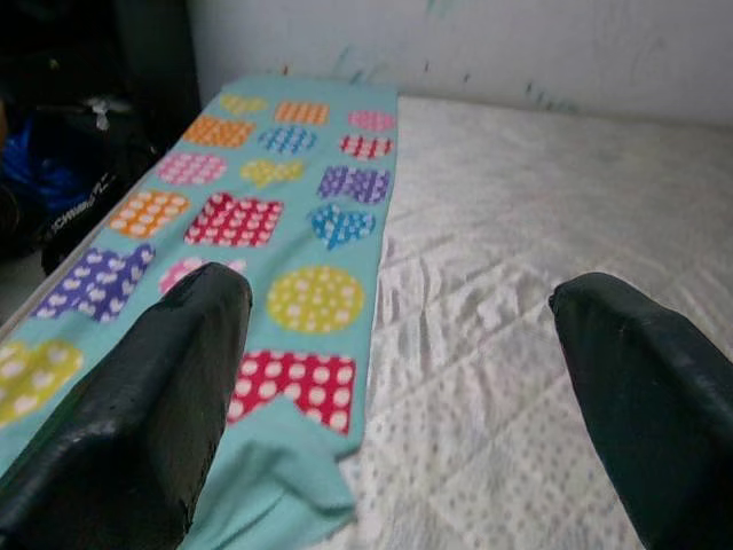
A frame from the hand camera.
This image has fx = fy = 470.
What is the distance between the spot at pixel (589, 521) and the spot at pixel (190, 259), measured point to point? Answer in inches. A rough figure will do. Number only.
24
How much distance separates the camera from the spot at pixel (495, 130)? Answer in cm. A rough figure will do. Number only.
124
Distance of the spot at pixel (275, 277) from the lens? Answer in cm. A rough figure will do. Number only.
68
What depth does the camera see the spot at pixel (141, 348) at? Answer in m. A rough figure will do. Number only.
0.06
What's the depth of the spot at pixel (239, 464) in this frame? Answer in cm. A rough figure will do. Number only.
41
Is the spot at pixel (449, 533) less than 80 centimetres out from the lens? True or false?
True.
